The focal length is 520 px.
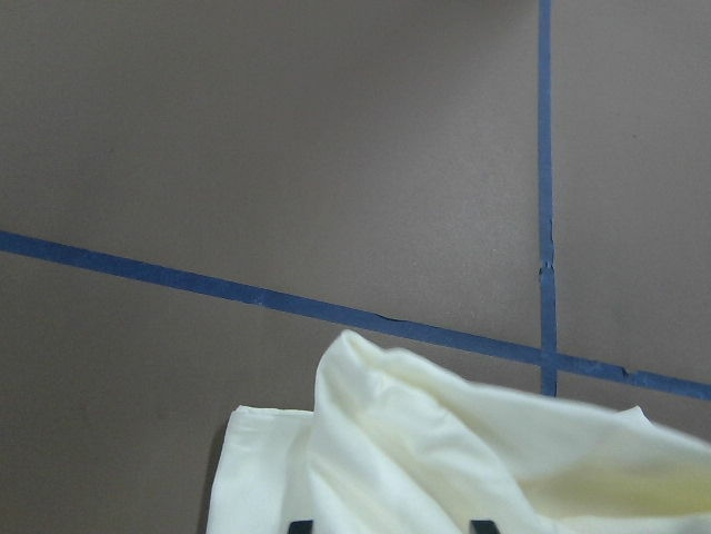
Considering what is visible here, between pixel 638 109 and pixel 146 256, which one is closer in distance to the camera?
pixel 146 256

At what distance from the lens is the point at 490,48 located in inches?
15.13

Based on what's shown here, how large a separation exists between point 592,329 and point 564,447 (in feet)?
0.29

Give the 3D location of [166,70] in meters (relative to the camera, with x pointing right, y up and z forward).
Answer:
(-0.116, 0.121, 0.315)

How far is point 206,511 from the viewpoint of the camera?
229mm

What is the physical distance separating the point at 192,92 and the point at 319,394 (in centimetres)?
19.7

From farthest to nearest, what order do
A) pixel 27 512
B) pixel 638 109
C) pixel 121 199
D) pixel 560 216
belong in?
pixel 638 109
pixel 560 216
pixel 121 199
pixel 27 512

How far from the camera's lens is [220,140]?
30.3 cm

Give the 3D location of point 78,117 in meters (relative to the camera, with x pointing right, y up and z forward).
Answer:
(-0.156, 0.086, 0.289)

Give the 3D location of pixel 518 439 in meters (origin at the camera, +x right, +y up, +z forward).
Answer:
(0.078, -0.082, 0.248)

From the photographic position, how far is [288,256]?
0.28m

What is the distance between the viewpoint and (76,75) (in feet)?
0.98

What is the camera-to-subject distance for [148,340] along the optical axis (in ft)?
0.82

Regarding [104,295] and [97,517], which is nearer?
[97,517]

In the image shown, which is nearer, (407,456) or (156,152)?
(407,456)

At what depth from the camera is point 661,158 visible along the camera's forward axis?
38.0cm

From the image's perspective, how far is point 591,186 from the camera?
1.161 feet

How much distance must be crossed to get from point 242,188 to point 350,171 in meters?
0.07

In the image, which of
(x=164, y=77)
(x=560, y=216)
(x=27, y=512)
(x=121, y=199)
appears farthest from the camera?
(x=560, y=216)

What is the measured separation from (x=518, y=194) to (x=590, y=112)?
0.11 meters

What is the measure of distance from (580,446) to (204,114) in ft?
0.90

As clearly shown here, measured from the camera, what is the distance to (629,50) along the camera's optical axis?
42.1 cm
